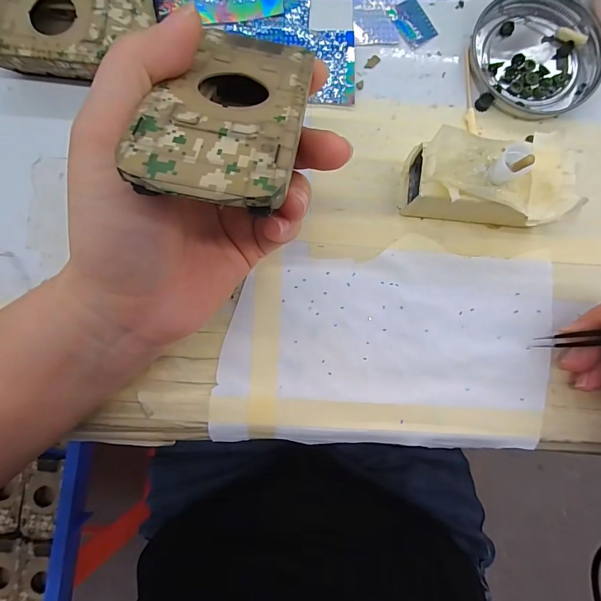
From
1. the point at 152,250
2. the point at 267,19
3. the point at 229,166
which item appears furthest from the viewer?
the point at 267,19

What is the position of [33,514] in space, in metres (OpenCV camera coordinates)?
(-0.331, 0.265, 0.458)

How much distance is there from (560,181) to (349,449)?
279mm

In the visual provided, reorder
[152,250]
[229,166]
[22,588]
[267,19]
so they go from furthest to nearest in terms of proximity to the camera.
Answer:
[22,588] → [267,19] → [152,250] → [229,166]

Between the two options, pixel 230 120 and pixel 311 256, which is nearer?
pixel 230 120

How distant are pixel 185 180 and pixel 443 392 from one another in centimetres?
17.3

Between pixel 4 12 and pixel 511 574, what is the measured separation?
1300 mm

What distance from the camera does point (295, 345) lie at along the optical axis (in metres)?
0.205

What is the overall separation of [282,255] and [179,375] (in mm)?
88

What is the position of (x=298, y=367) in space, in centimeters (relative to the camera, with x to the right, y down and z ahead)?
(-0.1, 3.7, 20.3)

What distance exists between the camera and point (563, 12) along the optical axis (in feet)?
0.714

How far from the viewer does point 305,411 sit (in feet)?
0.653

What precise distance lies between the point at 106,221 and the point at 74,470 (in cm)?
42.4

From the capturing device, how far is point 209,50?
141 millimetres

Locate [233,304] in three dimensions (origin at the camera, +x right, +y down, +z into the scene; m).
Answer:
(-0.038, 0.002, 0.208)

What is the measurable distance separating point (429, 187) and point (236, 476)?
29.8 cm

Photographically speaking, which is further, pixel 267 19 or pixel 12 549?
pixel 12 549

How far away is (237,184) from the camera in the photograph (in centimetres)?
10.3

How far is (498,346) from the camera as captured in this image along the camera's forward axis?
0.205 meters

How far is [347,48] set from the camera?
0.218 m

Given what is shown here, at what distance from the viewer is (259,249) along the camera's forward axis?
0.178 meters

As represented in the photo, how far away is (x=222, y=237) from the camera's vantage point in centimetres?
17.1
